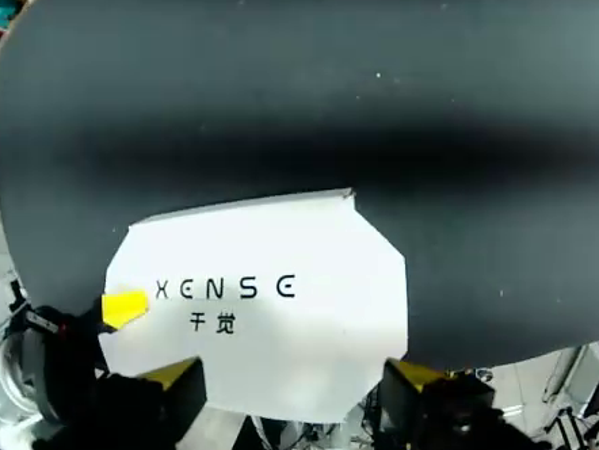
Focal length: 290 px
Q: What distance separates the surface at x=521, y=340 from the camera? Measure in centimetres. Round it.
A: Maybe 22 centimeters.
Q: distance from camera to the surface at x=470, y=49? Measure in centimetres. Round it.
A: Looks like 17 centimeters.
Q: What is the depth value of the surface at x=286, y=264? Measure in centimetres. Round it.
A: Approximately 19 centimeters.
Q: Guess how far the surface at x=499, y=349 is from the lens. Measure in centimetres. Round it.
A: Looks like 23 centimeters.
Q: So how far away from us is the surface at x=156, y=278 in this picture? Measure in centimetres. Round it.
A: Estimated at 22 centimeters.
